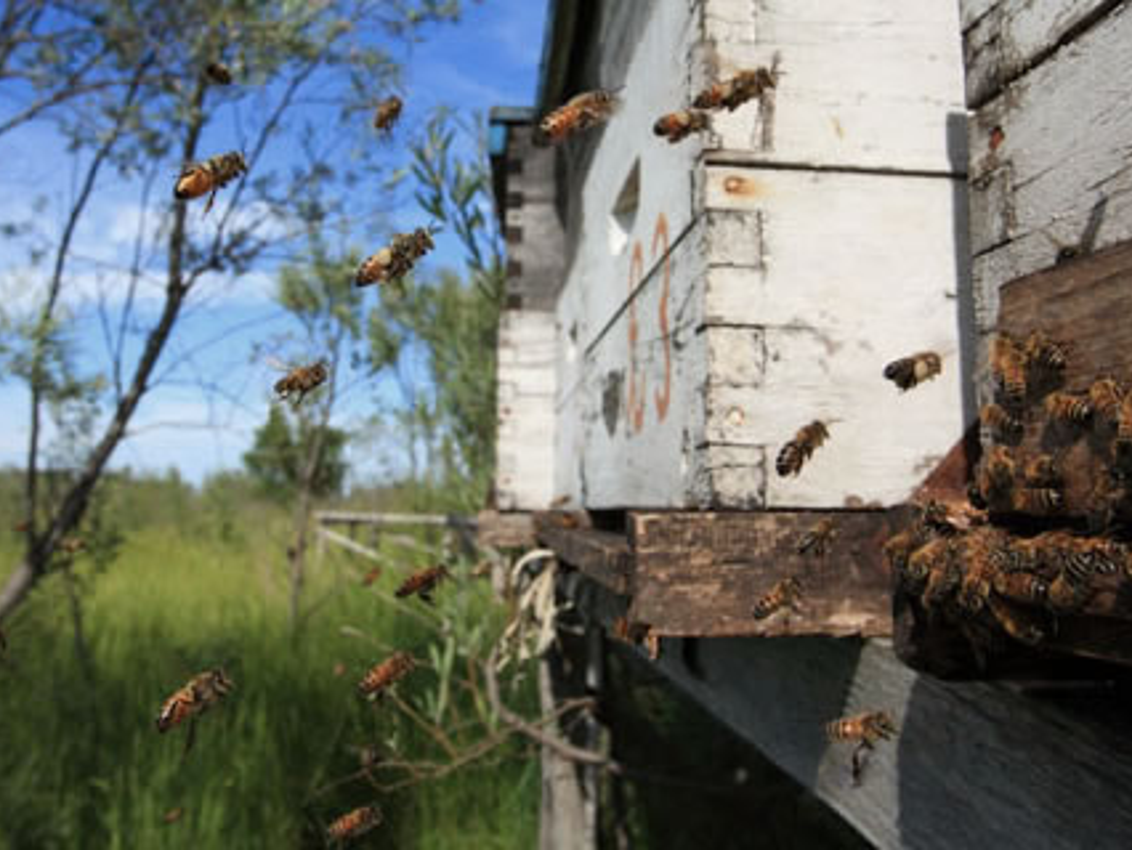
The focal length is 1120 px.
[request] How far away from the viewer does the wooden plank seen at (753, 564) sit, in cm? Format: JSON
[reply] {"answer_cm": 75.2}
